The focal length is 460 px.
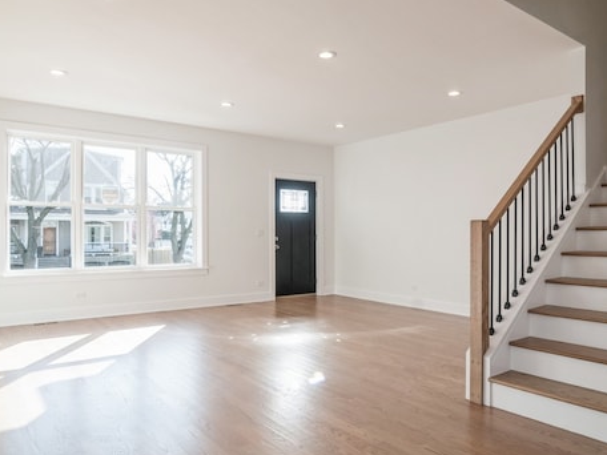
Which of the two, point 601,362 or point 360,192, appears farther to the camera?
point 360,192

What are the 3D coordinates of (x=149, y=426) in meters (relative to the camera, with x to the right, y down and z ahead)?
(-0.88, 1.15, 2.67)

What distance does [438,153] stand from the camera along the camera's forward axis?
6.42m

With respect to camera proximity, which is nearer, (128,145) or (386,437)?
(386,437)

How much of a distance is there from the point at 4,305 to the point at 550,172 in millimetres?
6077

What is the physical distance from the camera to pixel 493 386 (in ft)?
9.31

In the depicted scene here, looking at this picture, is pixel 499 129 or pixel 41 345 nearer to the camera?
pixel 41 345

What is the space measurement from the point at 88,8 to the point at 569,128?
13.0ft

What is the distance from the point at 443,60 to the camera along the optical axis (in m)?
4.05

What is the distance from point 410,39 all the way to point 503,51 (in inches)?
34.2

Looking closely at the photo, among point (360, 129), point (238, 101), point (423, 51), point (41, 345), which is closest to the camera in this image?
point (423, 51)

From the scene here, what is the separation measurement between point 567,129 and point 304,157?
15.1ft

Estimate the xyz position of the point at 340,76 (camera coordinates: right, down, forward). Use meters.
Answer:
(0.37, -1.49, 4.53)

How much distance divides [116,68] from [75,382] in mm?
2791

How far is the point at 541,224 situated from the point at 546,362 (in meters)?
2.09

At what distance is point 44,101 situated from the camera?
5.63 metres

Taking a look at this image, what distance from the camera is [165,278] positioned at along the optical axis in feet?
21.6

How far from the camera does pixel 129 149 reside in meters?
6.46

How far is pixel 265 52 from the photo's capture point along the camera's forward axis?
3.94 meters

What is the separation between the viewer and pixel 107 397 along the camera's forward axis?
3.15 meters

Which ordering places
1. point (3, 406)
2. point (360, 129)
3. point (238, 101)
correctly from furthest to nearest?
point (360, 129) → point (238, 101) → point (3, 406)

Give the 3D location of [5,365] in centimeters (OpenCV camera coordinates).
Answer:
(-247, 115, 393)

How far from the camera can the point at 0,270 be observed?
18.0ft
